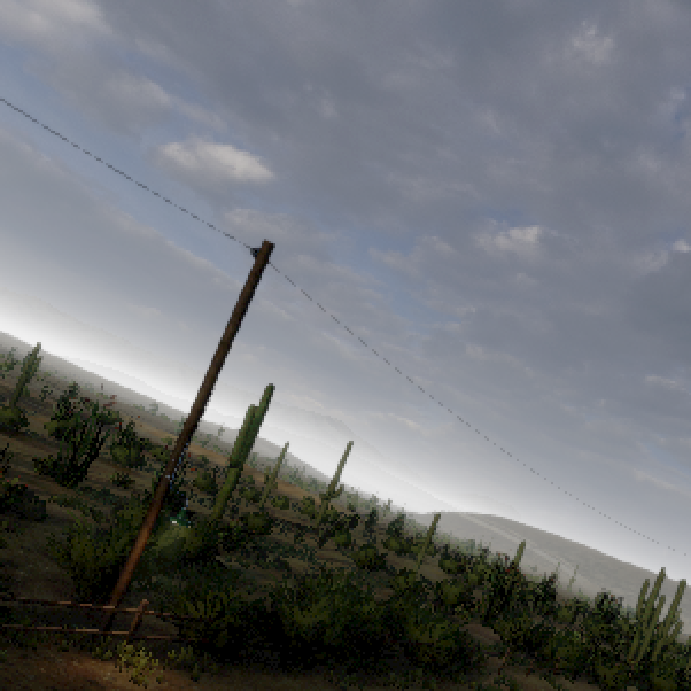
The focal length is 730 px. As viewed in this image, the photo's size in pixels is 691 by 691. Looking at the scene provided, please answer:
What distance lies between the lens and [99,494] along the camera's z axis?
37.5 m

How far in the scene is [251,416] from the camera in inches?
1394

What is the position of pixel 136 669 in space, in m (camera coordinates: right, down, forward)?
(-3.29, 5.27, 11.57)

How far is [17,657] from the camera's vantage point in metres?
11.0

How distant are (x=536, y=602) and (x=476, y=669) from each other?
53040 millimetres

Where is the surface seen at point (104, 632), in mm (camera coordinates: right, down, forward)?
(-3919, 4852, 12124)

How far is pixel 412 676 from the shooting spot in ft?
60.2

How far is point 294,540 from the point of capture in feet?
164

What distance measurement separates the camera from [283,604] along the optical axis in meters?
15.1

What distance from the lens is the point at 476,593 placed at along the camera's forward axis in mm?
65819

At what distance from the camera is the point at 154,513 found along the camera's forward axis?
1278cm

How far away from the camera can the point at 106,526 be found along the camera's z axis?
91.2ft

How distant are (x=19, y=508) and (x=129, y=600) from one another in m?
7.24

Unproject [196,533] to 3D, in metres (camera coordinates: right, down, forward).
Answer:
(-5.14, 6.92, 26.18)
